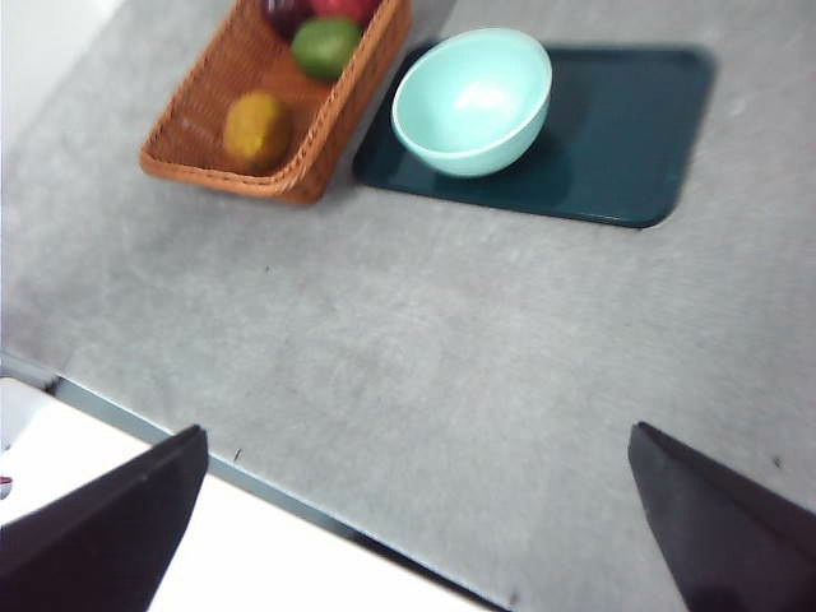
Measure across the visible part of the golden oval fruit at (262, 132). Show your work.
Physical size ≈ 6.0 cm
Edge pixels: (223, 132), (292, 132)
Size in pixels = 292 − 223 = 69 px
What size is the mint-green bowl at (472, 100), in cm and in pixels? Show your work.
Physical size ≈ 12.3 cm
Edge pixels: (424, 162), (529, 36)
Size in pixels = √((529 − 424)² + (162 − 36)²) = 164 px
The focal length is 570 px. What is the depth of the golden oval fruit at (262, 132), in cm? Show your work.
Depth = focal length × physical size / size in pixels = 570 × 6.0 / 69 = 49.6 cm
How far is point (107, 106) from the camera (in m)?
0.696
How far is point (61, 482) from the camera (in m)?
0.473
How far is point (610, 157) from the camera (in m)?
0.423
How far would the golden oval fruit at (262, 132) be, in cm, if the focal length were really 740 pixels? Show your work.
Depth = focal length × physical size / size in pixels = 740 × 6.0 / 69 = 64.3 cm
